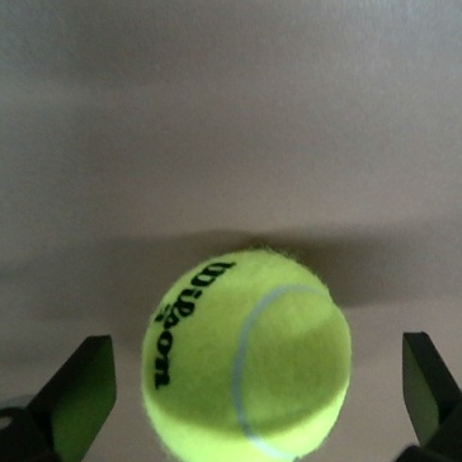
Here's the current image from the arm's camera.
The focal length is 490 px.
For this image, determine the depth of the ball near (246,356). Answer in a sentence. From where the picture was taken, the ball near (246,356) is about 13.5 cm away.
